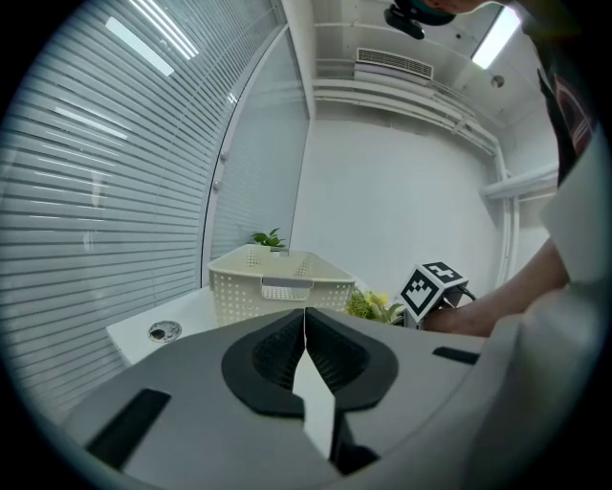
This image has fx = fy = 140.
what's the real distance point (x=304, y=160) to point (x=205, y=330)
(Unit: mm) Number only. 1776
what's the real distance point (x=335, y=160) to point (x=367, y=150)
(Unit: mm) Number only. 453
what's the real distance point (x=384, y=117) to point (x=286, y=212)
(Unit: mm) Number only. 2046
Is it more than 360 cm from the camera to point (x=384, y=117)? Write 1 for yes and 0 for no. 0
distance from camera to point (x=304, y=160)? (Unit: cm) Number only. 157.6
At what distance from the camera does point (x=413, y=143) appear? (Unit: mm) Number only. 1479
